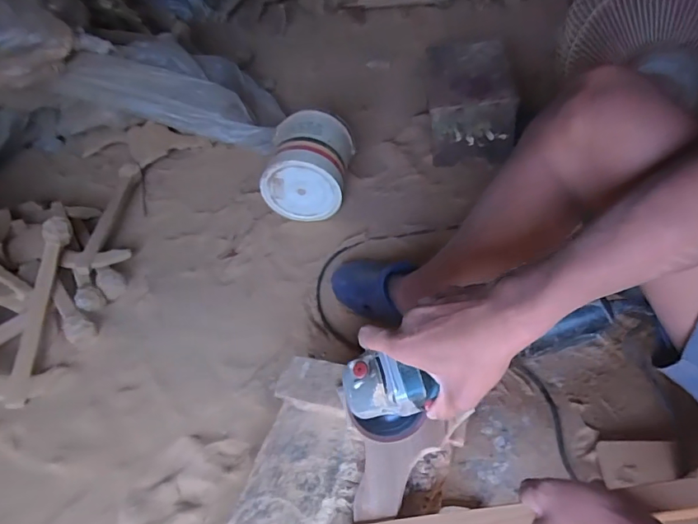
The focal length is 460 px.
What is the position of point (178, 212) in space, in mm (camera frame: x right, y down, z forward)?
(-411, -121, 1143)

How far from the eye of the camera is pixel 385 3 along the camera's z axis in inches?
63.23

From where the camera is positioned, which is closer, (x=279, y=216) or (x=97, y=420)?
(x=97, y=420)

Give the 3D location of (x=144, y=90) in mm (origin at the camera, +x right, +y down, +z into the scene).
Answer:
(-489, -413, 1135)

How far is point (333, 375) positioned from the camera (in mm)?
586

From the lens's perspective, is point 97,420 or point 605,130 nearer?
point 605,130

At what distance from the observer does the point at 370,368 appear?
0.442 metres

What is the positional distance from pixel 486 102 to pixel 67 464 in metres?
1.019

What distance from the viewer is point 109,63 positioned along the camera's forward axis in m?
1.105

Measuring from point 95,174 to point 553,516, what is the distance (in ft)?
4.325

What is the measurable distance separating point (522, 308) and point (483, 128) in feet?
2.622

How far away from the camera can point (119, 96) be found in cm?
112.9

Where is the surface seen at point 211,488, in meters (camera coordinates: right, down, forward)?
(-0.198, 0.327, 0.687)

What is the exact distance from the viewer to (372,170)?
117.8cm

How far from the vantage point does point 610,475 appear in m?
0.588

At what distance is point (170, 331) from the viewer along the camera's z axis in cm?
88.2

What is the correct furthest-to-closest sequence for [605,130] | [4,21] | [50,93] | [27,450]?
[50,93], [4,21], [27,450], [605,130]

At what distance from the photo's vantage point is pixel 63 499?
695mm

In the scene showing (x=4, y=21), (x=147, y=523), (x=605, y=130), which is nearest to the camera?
(x=605, y=130)

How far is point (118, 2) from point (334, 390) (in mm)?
1225

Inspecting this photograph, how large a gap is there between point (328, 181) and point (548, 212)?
1.891 feet

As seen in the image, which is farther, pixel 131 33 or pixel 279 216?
pixel 131 33

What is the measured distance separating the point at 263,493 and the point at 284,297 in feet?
1.471
